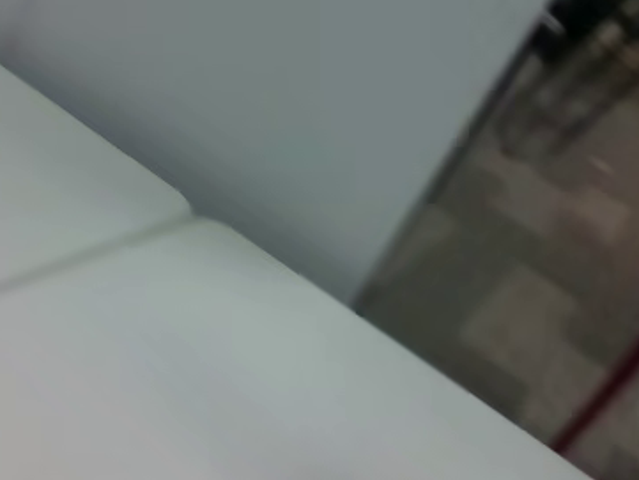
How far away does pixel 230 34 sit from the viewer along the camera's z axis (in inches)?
34.24

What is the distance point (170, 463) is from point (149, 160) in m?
0.407

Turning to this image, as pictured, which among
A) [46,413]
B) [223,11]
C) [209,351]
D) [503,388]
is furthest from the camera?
[503,388]

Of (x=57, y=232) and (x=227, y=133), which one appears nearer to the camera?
(x=57, y=232)

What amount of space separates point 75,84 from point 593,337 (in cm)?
264.7

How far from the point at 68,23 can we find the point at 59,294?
34.9 cm

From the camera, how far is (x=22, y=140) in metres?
0.796

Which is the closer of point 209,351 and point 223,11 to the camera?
point 209,351

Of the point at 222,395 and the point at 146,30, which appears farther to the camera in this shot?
the point at 146,30

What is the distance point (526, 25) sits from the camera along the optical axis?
81.0cm

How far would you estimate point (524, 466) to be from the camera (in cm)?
75.8

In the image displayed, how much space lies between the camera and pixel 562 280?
3.619 m

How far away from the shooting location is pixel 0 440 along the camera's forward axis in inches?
20.07

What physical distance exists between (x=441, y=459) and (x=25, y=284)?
286 millimetres

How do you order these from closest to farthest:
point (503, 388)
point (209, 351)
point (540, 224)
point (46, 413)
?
point (46, 413) < point (209, 351) < point (503, 388) < point (540, 224)

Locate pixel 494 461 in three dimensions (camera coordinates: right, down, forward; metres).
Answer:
(0.115, 0.147, 0.744)

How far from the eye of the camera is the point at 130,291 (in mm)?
688

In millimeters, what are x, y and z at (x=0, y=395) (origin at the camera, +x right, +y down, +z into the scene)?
(-159, 78, 536)

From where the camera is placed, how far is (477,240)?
3552mm

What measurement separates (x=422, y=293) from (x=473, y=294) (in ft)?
0.765

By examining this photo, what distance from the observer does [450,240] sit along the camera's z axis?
135.04 inches

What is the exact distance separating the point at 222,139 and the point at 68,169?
150mm

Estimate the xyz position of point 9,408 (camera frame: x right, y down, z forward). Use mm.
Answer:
(-154, 84, 532)
